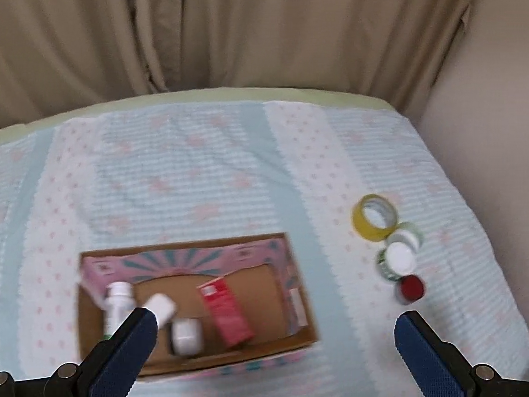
**Question:** Which vertical line of a 3x3 composition grid lies farther from the white pill bottle at column 117, row 302: right or left?
**Answer:** right

**Question:** If a hook dragged the white earbud case at column 162, row 306 horizontally until it lined up with the picture's centre, would it move left or right?
**Answer:** right

**Question:** If the white earbud case at column 162, row 306 were pushed to the right in the image, would it end up nearer the photo's centre?
**Answer:** yes

**Question:** If the white pill bottle at column 117, row 302 is nudged a bit to the left in the camera view, does the horizontal gap between it and the yellow tape roll shrink?
**Answer:** no

**Question:** Swinging the camera left or right: which one points it more away from the yellow tape roll?
**Answer:** left

**Question:** Someone ordered these by distance from the lens, farthest first: the white jar at column 188, row 337, then the yellow tape roll. Is that wrong or correct?
**Answer:** wrong

